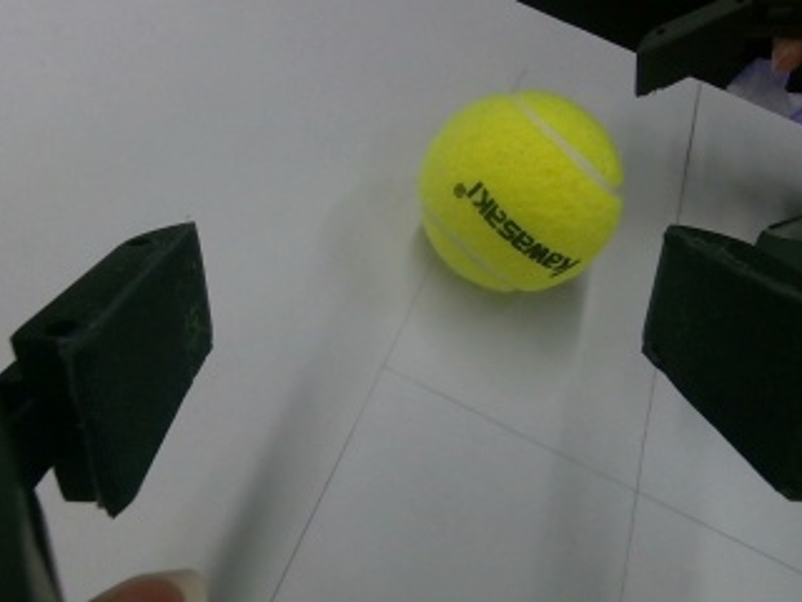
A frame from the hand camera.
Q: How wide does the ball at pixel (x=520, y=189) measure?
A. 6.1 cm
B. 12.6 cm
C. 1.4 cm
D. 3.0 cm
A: A.
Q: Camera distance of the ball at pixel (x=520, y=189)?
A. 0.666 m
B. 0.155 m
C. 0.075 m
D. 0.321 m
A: B.
